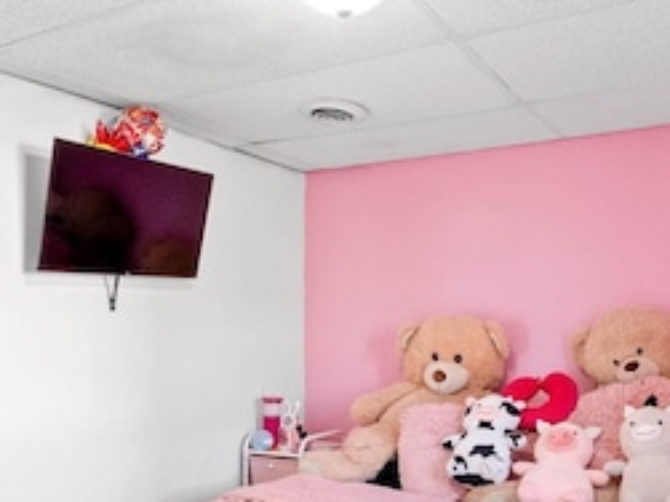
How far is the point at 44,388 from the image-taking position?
250 cm

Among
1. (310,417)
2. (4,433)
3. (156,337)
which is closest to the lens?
(4,433)

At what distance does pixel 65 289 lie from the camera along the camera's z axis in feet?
8.57

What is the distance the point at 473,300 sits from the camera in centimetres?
334

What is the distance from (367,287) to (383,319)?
183mm

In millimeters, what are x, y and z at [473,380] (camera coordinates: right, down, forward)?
(601, 566, 3128)

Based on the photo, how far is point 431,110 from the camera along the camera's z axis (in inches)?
111

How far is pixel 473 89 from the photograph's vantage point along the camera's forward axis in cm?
259

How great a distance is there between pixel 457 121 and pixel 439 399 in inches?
45.9

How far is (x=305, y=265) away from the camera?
384 cm

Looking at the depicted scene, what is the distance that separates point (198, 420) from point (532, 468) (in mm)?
1393

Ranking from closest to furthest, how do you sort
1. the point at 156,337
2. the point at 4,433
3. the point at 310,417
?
the point at 4,433 → the point at 156,337 → the point at 310,417

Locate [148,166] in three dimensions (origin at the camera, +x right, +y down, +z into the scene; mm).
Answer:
(-672, -292, 2712)

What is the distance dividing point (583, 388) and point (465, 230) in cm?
88

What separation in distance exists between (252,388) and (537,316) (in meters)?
1.35

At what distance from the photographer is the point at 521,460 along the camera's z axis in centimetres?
281

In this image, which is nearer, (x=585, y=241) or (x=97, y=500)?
(x=97, y=500)

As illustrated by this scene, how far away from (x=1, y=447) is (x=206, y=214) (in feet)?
3.90

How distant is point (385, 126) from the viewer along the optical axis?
9.95ft

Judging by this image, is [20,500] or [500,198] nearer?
[20,500]

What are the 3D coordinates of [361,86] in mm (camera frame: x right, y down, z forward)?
(94, -546, 2569)

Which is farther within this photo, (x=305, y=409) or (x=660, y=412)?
(x=305, y=409)

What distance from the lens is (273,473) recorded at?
3.23 m
